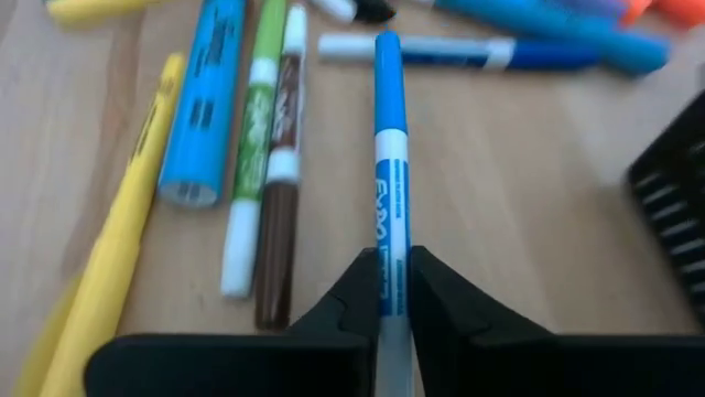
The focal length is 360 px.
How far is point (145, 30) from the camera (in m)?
0.148
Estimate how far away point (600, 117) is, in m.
0.168
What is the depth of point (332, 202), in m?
0.127
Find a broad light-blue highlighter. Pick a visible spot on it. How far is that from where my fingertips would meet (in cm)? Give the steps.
Where the fingertips would meet: at (388, 260), depth: about 10.9 cm
Broad light-blue highlighter: at (207, 100), depth: about 11.8 cm
Ahead = object depth - fingertip depth = 11.8 - 10.9 = 0.9 cm
Right of the fingertips: about -5.9 cm
Down from the fingertips: about -5.1 cm
Distance = sqrt(ahead^2 + right^2 + down^2) = sqrt(0.9^2 + (-5.9)^2 + (-5.1)^2) = 7.9 cm
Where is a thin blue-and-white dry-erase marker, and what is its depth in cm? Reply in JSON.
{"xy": [388, 165], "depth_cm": 10.2}
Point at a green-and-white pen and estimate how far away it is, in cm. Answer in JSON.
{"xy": [250, 156], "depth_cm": 11.9}
